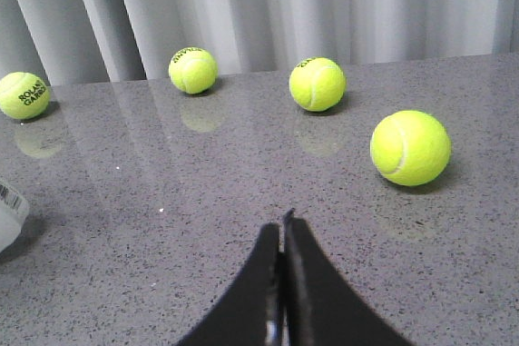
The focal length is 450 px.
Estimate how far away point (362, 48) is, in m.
0.690
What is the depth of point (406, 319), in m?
0.285
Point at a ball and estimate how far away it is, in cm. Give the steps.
Pixel: (409, 143)
Endpoints: (370, 148), (450, 148)
Size in pixels = 450 - 370 = 80 px
Real size ~ 6.5 cm
Distance from the camera = focal length * real size / size in pixels = 450 * 6.5 / 80 = 36.6 cm
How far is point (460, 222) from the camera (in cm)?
35.2
